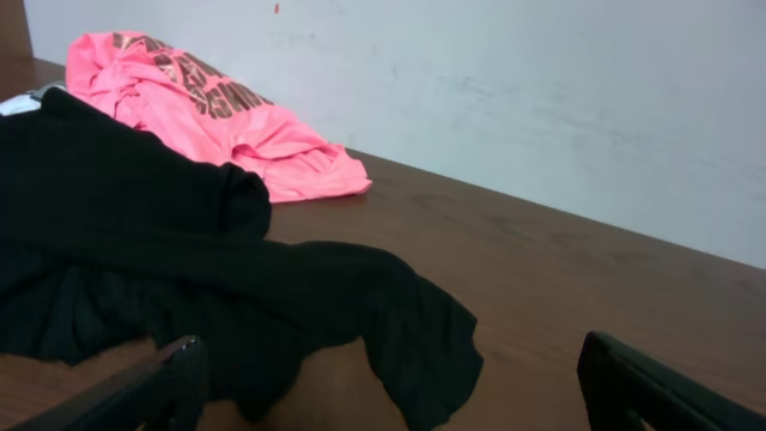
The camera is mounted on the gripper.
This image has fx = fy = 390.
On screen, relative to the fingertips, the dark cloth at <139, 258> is higher.
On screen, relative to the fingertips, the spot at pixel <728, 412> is lower.
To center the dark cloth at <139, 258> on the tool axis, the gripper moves 14.6 cm left and 5.2 cm down.
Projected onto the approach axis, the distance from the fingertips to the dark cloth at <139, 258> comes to 12.5 cm.
